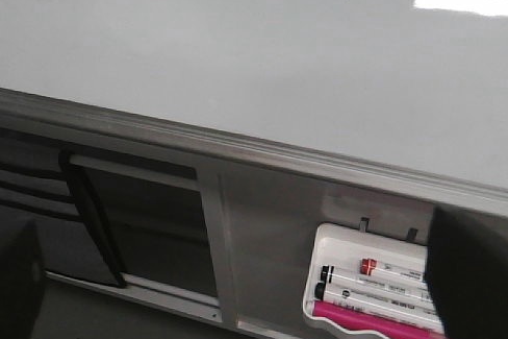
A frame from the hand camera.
Sideways distance, fingertips to the tray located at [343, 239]? Tell me briefly.
Roughly 9.7 centimeters right for the tray.
Determine the axial distance between the fingertips and the tray. Tell me briefly.
I'd say 28.4 centimeters.
